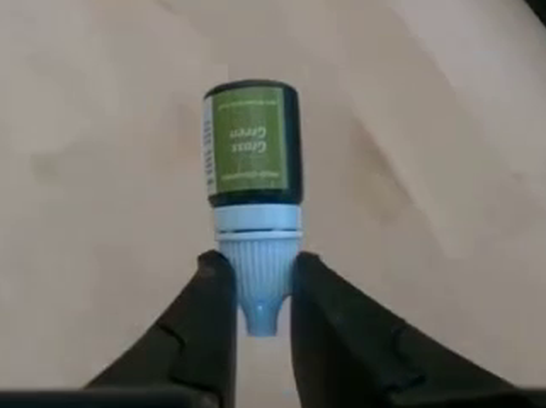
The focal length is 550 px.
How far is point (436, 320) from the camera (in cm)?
21.4
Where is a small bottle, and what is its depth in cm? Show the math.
Position in the image: (252, 106)
Edge pixels: (253, 80), (253, 335)
Size in the image = 335 - 80 = 255 px
True size ≈ 4.8 cm
Depth = focal length · true size / size in the image = 550 · 4.8 / 255 = 10.4 cm
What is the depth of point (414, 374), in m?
0.06
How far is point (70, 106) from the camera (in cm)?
24.2
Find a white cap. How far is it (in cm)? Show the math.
Position in the image: (259, 228)
Edge pixels: (257, 204), (257, 335)
Size in the image = 335 - 204 = 131 px
True size ≈ 2.5 cm
Depth = focal length · true size / size in the image = 550 · 2.5 / 131 = 10.5 cm
